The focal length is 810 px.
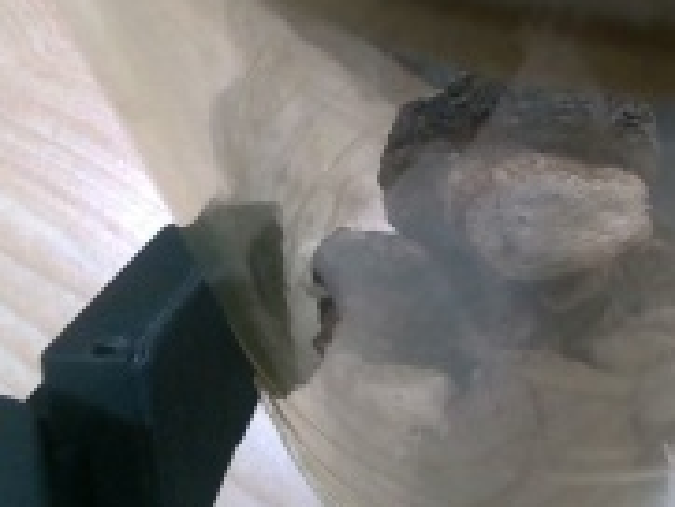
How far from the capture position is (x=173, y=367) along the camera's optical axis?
0.077 metres

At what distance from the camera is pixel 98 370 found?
2.81 inches

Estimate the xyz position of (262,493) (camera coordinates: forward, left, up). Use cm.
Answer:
(18.0, 1.5, -5.1)

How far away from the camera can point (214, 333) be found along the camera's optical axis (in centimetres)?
8.7

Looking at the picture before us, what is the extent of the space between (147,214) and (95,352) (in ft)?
0.493

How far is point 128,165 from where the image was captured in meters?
0.228

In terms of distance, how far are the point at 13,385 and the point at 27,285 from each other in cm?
2.6

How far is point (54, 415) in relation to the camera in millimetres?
73

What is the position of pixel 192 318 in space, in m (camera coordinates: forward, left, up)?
(0.081, 0.014, -0.006)

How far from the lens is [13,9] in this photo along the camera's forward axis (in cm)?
26.2

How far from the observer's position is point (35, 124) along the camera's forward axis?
9.38 inches

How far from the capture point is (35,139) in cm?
23.6

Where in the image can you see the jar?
(550, 315)
